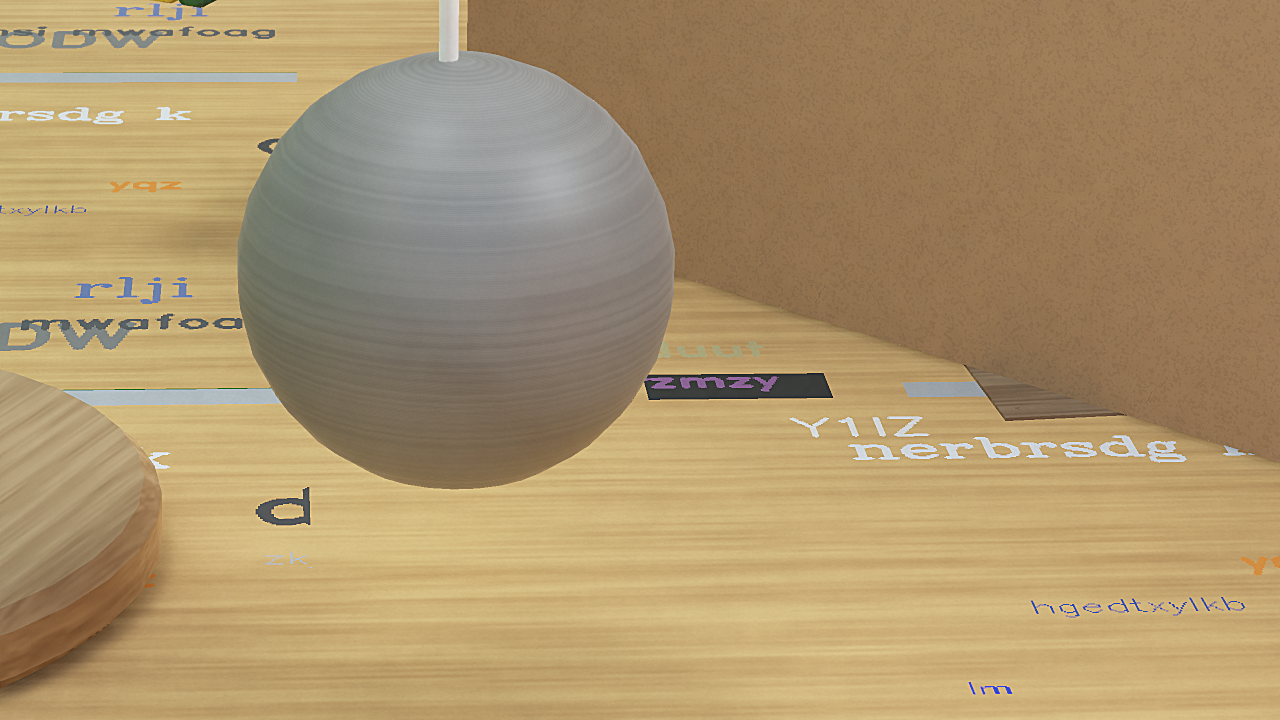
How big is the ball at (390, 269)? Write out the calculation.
Physical size ~ 6.5 cm
Opposite edges: (238, 269), (673, 269)
Size in the image = 673 - 238 = 435 px
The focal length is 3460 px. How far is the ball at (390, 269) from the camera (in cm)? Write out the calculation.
Distance from the camera = focal length * physical size / size in the image = 3460 * 6.5 / 435 = 51.7 cm
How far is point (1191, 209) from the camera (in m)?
0.656
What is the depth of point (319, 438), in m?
0.521
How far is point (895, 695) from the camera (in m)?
0.566
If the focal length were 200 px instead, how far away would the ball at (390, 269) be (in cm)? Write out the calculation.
Distance from the camera = focal length * physical size / size in the image = 200 * 6.5 / 435 = 3.0 cm
